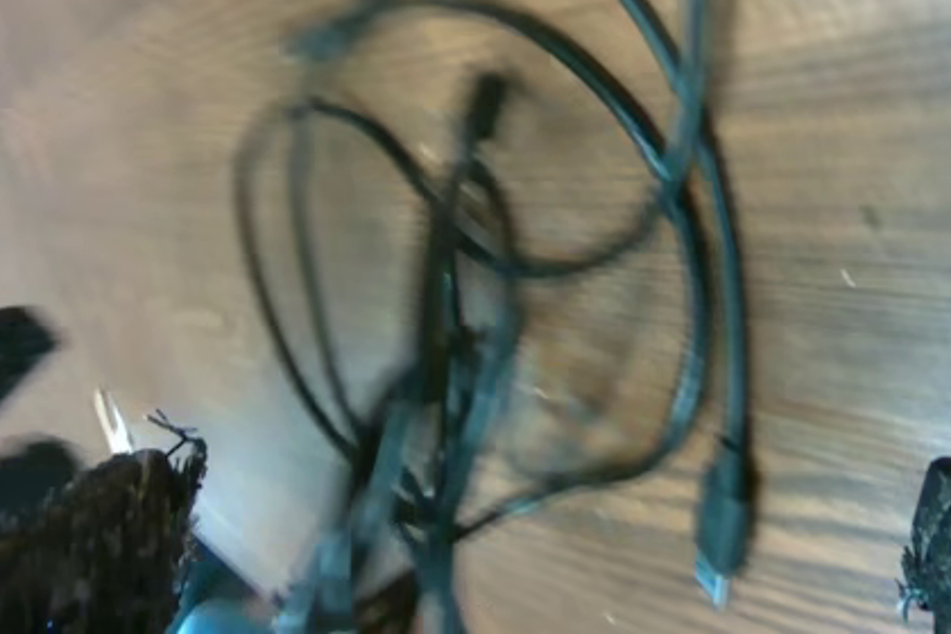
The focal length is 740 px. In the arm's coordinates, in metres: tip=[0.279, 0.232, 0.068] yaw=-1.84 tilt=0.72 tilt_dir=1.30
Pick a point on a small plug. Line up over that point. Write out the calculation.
Small plug: at (727, 499)
Going straight down, the gripper lands at: (820, 277)
Offset right in the picture ≈ -0.012 m
Offset up in the picture ≈ -0.066 m
Picture right, in the arm's axes = (cos(yaw), sin(yaw)) = (cos(-1.84), sin(-1.84)) = (-0.266, -0.964)
Picture up, in the arm's axes = (-sin(yaw), cos(yaw)) = (0.964, -0.266)
Move = offset right × picture right + offset up × picture up = -0.012 × (-0.266, -0.964) + (-0.066) × (0.964, -0.266) = (-0.060, 0.029) m
Goal = tip + move = (0.279, 0.232) + (-0.060, 0.029) = (0.219, 0.261) m
Length of the move = √((-0.060)² + 0.029²) = 0.067 m
Lined up before moving (within 0.02 m)? 0.067 ≥ 0.02, so no
